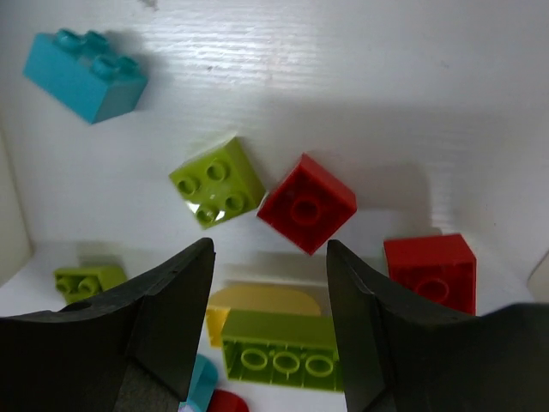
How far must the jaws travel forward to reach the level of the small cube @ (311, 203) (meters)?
0.014 m

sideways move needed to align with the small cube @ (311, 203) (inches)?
right by 0.7 in

